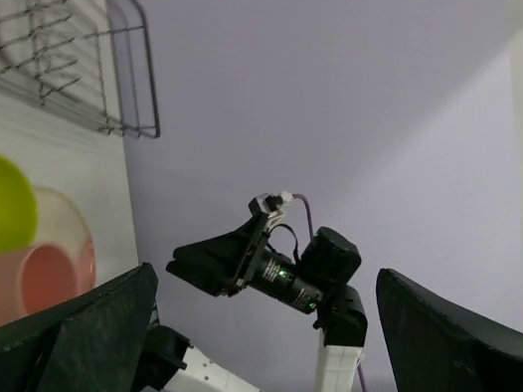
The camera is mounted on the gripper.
**Would it be wrong to say the pink cup seen at <13, 285> is in the left half of the picture?
A) no
B) yes**
A) no

**I want to add a text label beside the pink cup seen at <13, 285> on its side away from the gripper. Should it go to the left or right of the pink cup seen at <13, 285>?
A) left
B) right**
A) left

